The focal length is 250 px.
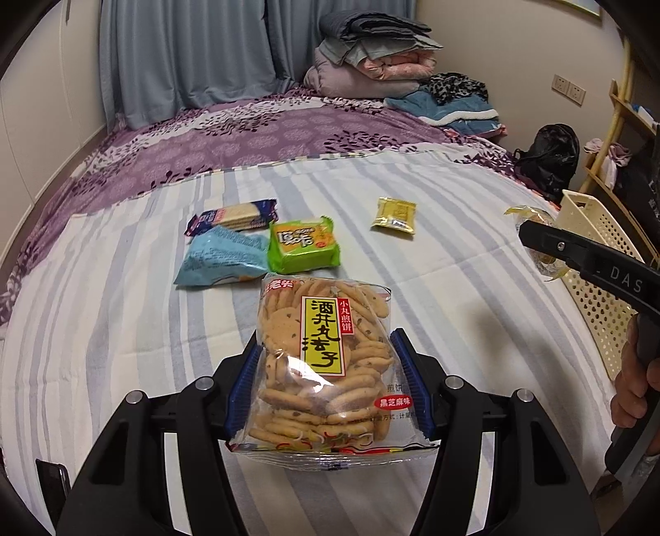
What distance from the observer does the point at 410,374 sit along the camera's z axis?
8.2 centimetres

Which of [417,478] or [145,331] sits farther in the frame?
[145,331]

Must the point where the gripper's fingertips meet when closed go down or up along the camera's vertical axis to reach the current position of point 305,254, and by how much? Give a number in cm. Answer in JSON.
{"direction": "up", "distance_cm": 5.0}

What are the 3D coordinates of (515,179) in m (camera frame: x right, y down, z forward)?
(0.669, -0.324, 0.679)

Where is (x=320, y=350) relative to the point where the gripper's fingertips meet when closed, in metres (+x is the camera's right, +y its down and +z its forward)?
(-0.002, -0.007, -0.044)

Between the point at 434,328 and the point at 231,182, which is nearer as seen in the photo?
the point at 434,328

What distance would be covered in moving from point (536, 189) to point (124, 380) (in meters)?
1.166

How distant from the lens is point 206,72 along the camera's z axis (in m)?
0.901

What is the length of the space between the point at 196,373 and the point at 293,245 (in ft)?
0.492

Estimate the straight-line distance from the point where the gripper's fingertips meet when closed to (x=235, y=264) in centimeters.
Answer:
13.2

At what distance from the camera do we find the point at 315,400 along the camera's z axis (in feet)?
0.245

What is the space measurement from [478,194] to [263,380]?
0.471m

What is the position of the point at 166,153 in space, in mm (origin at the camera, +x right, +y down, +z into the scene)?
(-528, -383, 650)

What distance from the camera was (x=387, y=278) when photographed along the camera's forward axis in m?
0.255

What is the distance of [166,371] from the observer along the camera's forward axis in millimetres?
180

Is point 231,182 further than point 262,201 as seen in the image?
Yes

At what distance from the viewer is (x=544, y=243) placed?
0.122 m

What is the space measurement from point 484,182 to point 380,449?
1.829 feet

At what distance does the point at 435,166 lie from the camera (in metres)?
0.500

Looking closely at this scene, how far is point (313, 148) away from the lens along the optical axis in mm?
659

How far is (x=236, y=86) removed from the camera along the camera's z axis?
40.28 inches

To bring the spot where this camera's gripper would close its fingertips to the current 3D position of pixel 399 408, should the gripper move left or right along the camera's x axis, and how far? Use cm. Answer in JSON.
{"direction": "right", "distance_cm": 2.5}

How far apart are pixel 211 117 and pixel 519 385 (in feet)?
4.129

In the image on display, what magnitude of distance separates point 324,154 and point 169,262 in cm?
49.6

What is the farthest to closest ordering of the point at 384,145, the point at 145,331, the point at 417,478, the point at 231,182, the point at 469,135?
the point at 469,135, the point at 384,145, the point at 231,182, the point at 145,331, the point at 417,478

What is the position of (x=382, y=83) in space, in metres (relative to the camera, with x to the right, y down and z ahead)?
(0.284, -0.961, 1.022)

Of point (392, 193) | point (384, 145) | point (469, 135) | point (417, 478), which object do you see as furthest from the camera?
point (469, 135)
